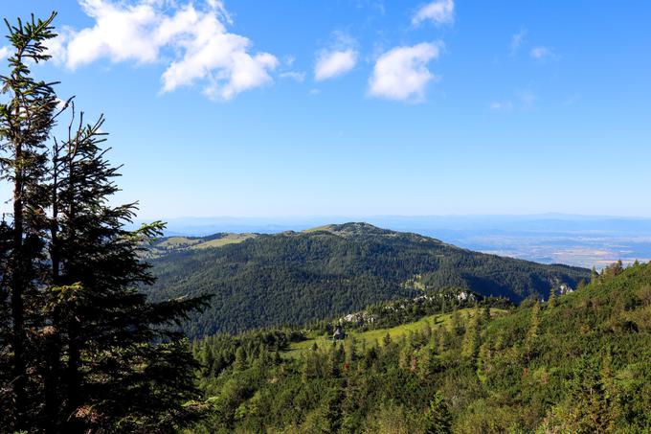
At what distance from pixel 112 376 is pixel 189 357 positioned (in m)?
2.26

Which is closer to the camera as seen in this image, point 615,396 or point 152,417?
point 152,417

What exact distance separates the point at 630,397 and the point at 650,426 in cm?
1148

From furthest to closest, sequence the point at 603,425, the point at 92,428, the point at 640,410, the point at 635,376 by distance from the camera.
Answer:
the point at 635,376 > the point at 640,410 > the point at 603,425 > the point at 92,428

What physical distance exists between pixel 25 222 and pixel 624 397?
7875 cm

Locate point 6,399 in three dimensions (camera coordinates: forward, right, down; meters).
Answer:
(9.77, -8.31, 4.73)

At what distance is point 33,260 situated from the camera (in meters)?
11.0

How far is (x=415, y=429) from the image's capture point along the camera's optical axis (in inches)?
3002

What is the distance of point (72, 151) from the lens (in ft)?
37.9

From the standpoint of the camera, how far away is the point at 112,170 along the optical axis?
39.8ft

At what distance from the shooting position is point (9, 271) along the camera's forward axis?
396 inches

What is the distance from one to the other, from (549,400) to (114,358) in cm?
8465

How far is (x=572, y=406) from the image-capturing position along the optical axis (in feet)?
186

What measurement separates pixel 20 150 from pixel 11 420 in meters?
7.31

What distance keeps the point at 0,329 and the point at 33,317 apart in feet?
2.45

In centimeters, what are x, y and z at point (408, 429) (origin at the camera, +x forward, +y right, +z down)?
(7538, 1663, 4269)

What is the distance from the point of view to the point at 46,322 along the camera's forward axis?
11125 mm

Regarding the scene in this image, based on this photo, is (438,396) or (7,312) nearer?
(7,312)

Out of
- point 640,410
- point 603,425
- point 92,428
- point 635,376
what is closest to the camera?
point 92,428

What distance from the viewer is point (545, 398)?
245ft

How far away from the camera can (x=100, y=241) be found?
1178 cm

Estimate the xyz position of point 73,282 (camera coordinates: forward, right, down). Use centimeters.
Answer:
(1123, -755, 195)

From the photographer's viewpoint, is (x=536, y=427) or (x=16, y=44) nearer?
(x=16, y=44)
